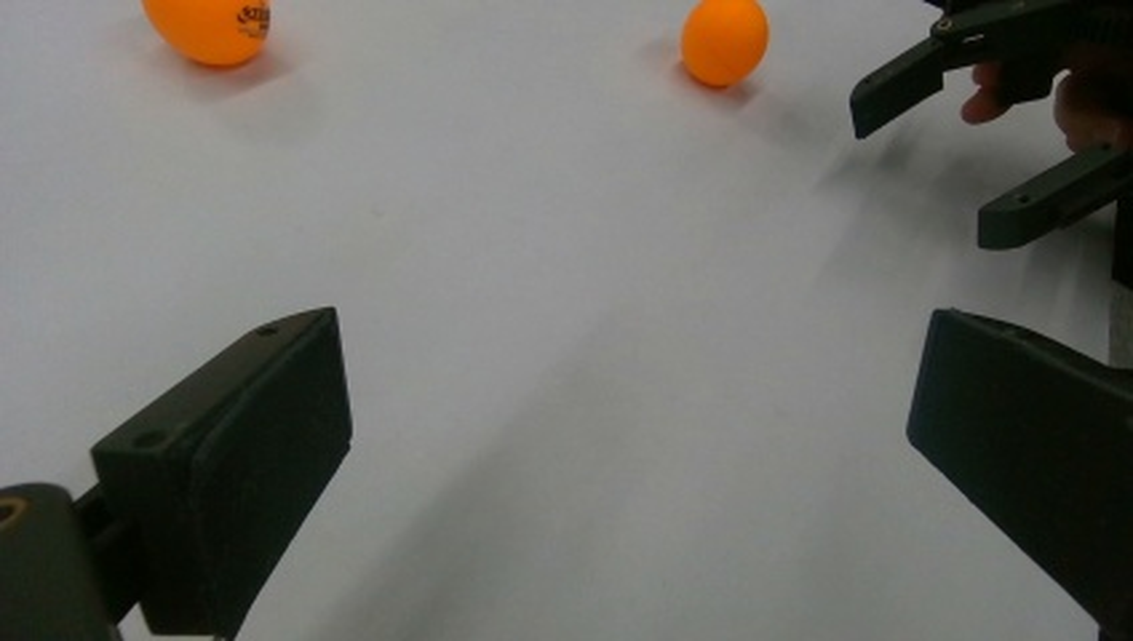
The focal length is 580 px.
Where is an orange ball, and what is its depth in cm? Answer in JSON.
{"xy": [714, 60], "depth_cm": 26.3}
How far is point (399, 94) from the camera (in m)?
0.23
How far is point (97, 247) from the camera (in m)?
0.17
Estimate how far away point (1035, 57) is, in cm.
23.1
